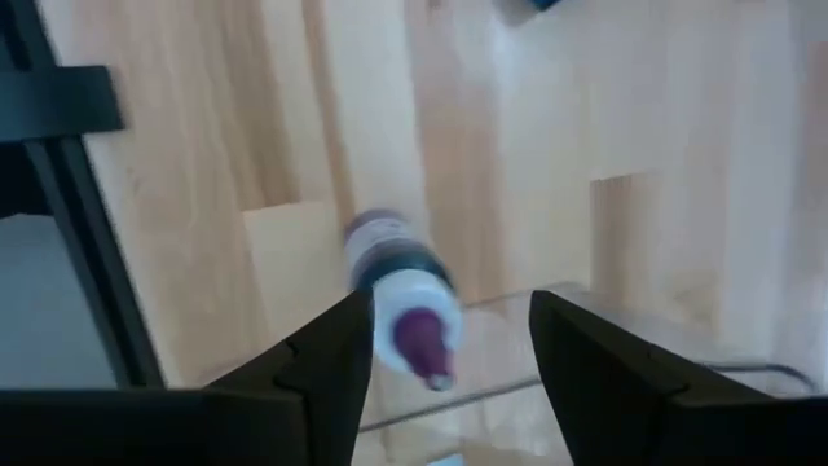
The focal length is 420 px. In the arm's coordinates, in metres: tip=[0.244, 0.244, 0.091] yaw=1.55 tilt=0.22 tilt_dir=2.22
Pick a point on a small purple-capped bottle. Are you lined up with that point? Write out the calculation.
Small purple-capped bottle: pixel (393, 297)
Going straight down, the gripper lands at: (446, 292)
Error right in the image ≈ -0.014 m
Error up in the image ≈ -0.001 m
Image right, in the arm's axes = (cos(yaw), sin(yaw)) = (cos(1.55), sin(1.55)) = (0.021, 1.000)
Image up, in the arm's axes = (-sin(yaw), cos(yaw)) = (-1.000, 0.021)
Move = error right · image right + error up · image up = -0.014 · (0.021, 1.000) + (-0.001) · (-1.000, 0.021) = (0.001, -0.014) m
Target = tip + move = (0.244, 0.244) + (0.001, -0.014) = (0.245, 0.230) m
Length of the move = √(0.001² + (-0.014)²) = 0.014 m
Lined up (within 0.02 m)? 0.014 < 0.02, so yes
